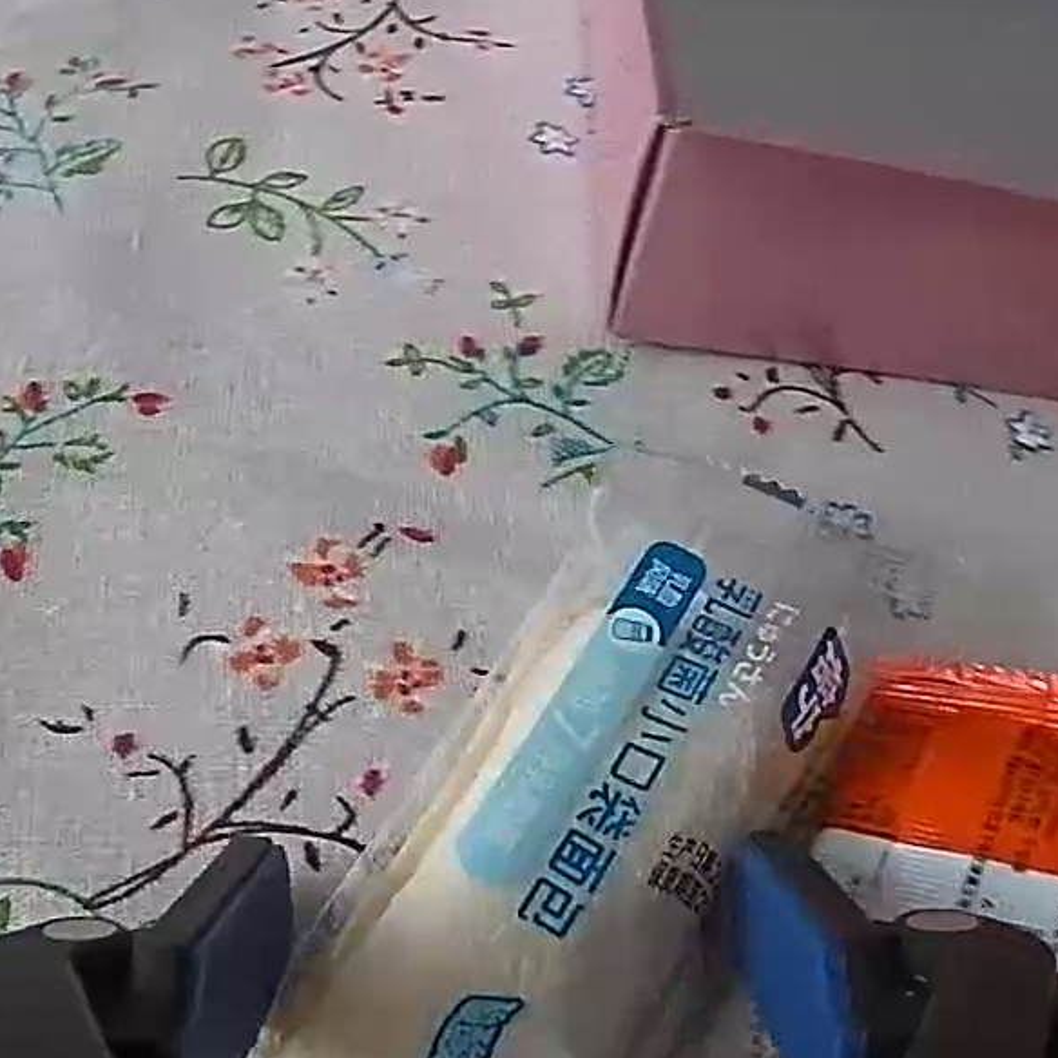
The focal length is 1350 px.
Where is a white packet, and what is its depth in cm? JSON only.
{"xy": [493, 986], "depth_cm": 13.0}
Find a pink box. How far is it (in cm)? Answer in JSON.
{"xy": [975, 78], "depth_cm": 28.7}
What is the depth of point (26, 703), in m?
0.173
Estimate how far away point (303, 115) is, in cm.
24.7
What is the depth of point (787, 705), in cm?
15.5
